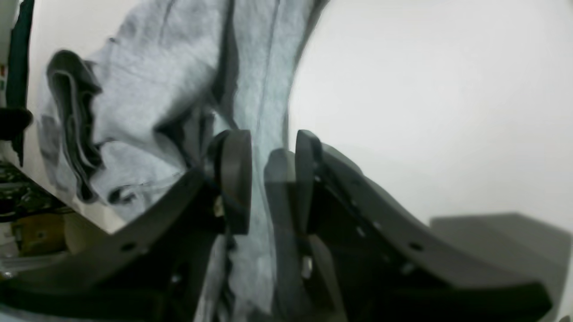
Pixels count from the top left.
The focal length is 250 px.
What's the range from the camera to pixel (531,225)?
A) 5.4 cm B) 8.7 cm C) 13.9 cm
B
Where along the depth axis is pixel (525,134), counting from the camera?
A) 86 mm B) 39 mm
A
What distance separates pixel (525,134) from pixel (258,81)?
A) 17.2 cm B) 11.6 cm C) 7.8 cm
B
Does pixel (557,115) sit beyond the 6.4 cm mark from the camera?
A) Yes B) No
A
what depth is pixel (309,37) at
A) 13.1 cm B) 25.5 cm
A
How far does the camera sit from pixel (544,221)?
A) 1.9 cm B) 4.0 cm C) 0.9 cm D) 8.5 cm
D
